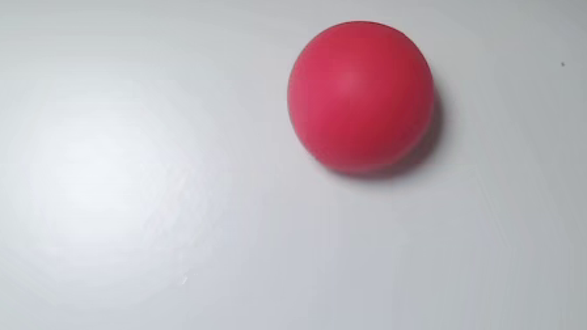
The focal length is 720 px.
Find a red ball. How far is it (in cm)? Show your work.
Pixel: (359, 83)
Edge pixels: (361, 22), (361, 172)
Size in pixels = 172 - 22 = 150 px
Real size ≈ 5.9 cm
Depth = focal length × real size / size in pixels = 720 × 5.9 / 150 = 28.3 cm
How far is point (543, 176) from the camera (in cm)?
30.7
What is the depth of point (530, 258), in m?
0.300
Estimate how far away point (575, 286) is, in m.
0.298
